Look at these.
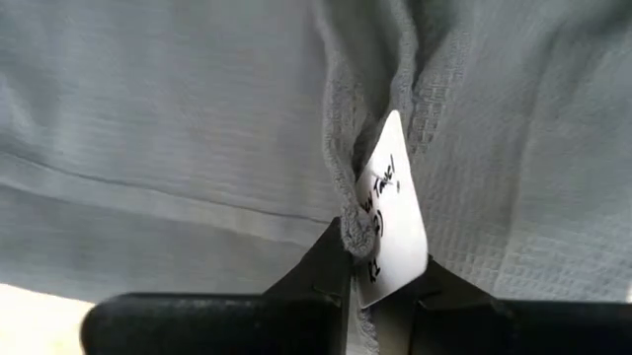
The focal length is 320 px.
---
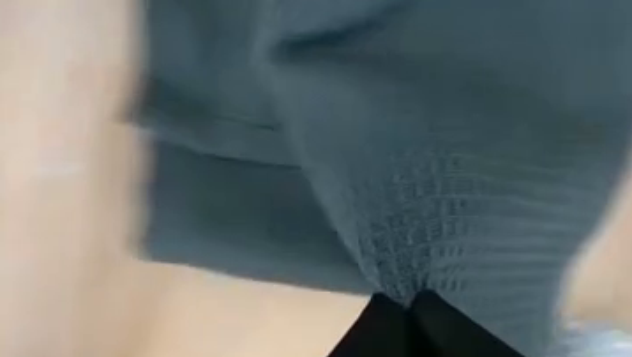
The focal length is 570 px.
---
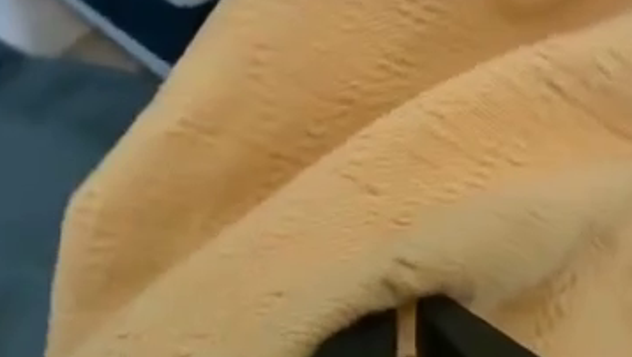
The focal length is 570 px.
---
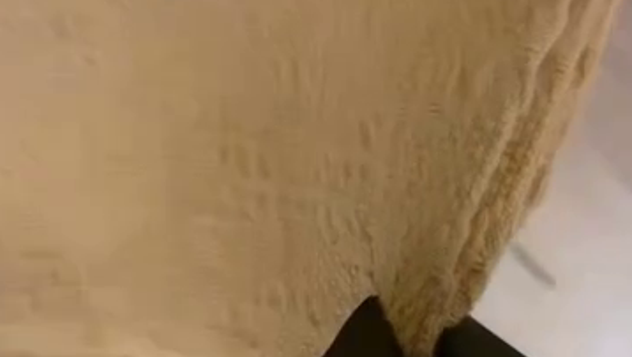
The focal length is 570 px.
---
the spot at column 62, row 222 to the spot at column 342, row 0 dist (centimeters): 10.8
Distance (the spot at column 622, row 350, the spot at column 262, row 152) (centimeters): 13.4
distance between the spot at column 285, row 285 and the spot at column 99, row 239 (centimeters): 6.0
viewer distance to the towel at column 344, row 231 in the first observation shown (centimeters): 9.0
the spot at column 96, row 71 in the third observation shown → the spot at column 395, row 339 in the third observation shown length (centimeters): 29.9
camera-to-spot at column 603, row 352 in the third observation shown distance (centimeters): 24.8
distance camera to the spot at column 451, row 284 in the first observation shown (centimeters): 6.2
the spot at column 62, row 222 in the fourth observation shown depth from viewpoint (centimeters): 17.8
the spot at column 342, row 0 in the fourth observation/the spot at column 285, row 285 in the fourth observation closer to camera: spot at column 342, row 0 in the fourth observation
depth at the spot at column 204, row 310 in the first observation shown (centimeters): 3.5
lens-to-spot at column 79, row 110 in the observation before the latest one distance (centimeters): 31.3
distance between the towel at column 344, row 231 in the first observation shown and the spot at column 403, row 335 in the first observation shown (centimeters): 3.2
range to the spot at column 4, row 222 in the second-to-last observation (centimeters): 24.9
